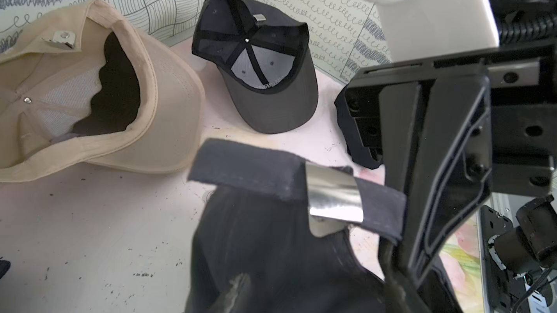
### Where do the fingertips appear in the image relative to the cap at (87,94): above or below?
below

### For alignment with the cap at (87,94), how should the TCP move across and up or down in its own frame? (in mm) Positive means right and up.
[-332, -31]

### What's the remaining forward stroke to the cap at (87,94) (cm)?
30.2

